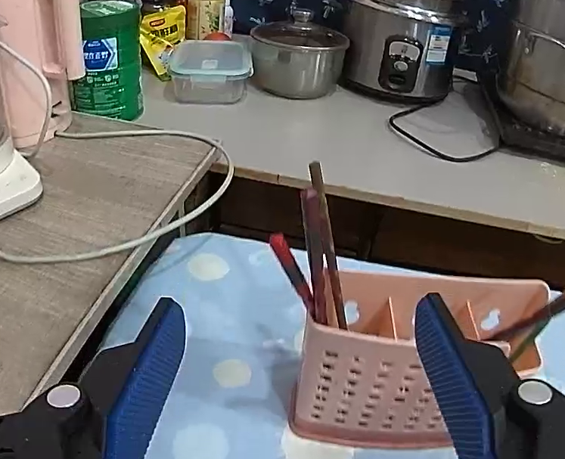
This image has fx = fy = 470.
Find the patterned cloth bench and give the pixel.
(220, 452)
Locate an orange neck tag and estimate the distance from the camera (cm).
I can't tell, because I don't see any orange neck tag.
